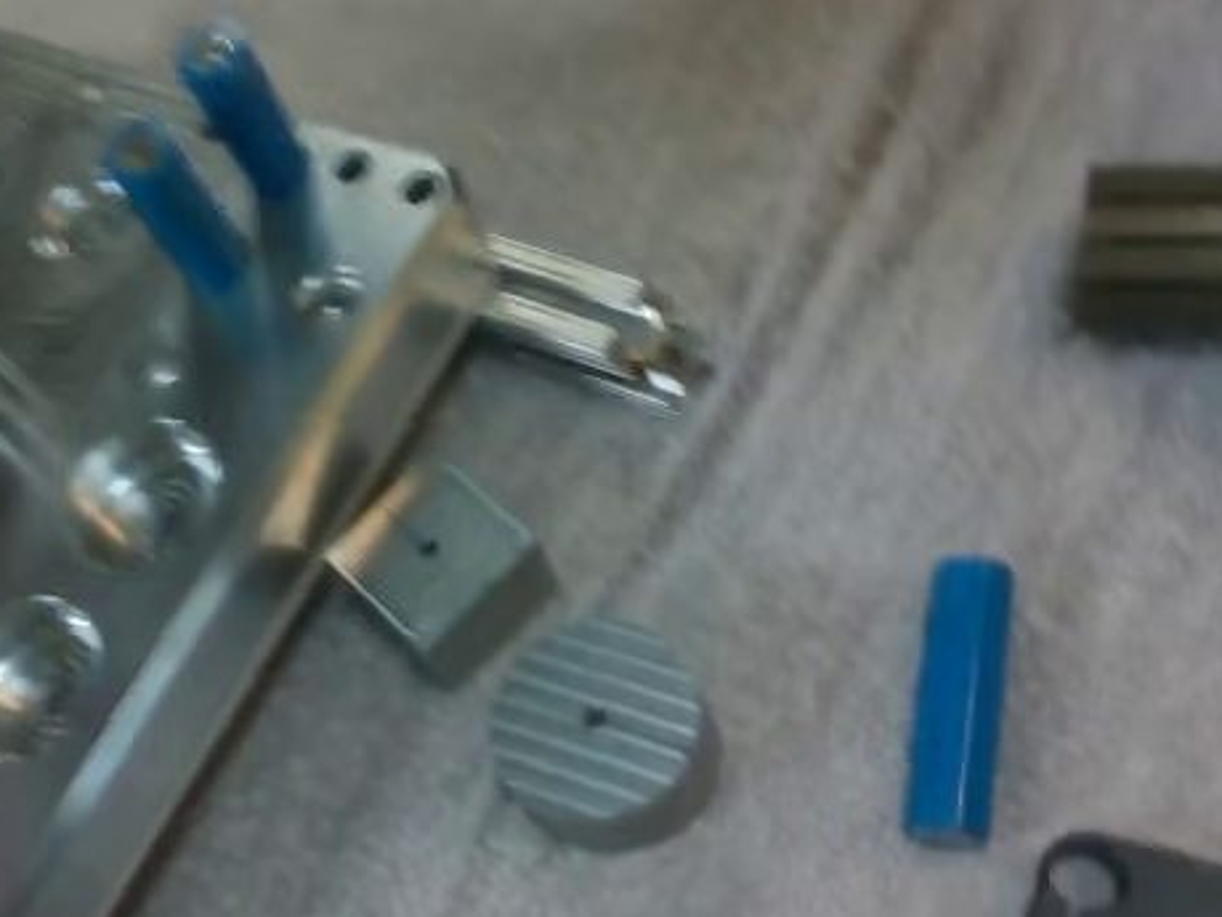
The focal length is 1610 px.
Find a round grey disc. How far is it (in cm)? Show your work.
Pixel: (604, 737)
Endpoints: (522, 657), (687, 822)
Size in the image = sqrt((687 - 522)^2 + (822 - 657)^2) = 233 px
Actual size ≈ 5.4 cm
Distance = focal length * actual size / size in the image = 1610 * 5.4 / 233 = 37.3 cm
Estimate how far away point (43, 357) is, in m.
0.423
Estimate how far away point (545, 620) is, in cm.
41.2
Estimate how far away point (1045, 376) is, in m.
0.400
